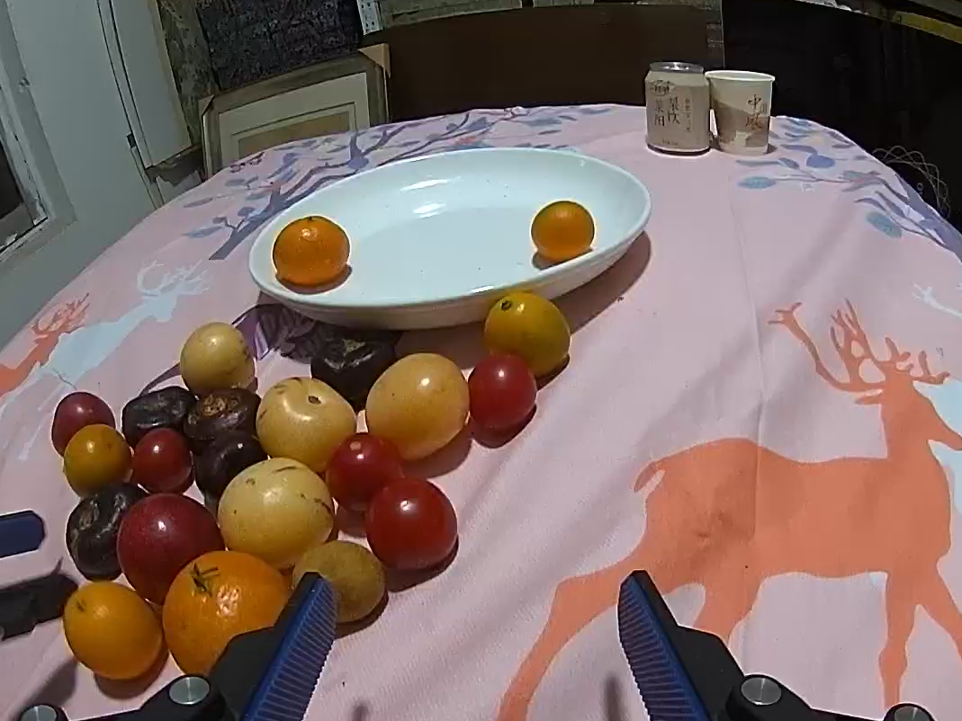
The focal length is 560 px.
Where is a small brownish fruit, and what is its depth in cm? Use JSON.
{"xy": [346, 579], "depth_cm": 16.1}
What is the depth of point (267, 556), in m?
0.174
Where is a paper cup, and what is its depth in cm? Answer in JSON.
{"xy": [741, 111], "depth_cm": 42.5}
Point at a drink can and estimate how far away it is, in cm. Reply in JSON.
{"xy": [677, 107], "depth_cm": 43.3}
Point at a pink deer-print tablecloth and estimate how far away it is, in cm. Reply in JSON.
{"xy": [879, 260], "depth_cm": 27.4}
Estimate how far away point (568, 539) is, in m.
0.178
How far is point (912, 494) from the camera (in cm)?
16.8
